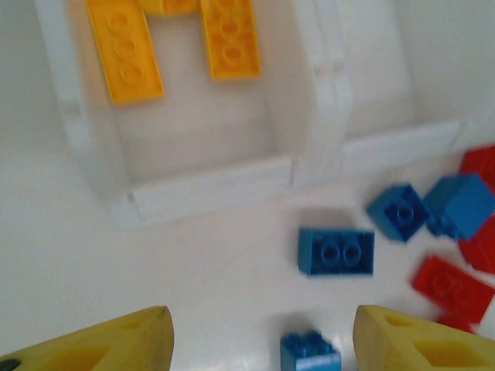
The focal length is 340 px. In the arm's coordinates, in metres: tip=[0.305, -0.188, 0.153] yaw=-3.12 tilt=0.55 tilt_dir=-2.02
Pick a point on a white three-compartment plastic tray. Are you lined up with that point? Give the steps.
White three-compartment plastic tray: pixel (207, 187)
Where the gripper would land: (209, 258)
Offset right in the picture ≈ -0.006 m
Offset up in the picture ≈ 0.045 m
Picture right, in the arm's axes = (cos(yaw), sin(yaw)) = (cos(-3.12), sin(-3.12)) = (-1.000, -0.022)
Picture up, in the arm's axes = (-sin(yaw), cos(yaw)) = (0.022, -1.000)
Move = offset right × picture right + offset up × picture up = -0.006 × (-1.000, -0.022) + 0.045 × (0.022, -1.000) = (0.007, -0.045) m
Goal = tip + move = (0.305, -0.188) + (0.007, -0.045) = (0.312, -0.233) m
Length of the move = √(0.007² + (-0.045)²) = 0.046 m
Lined up (within 0.02 m)? 0.046 ≥ 0.02, so no
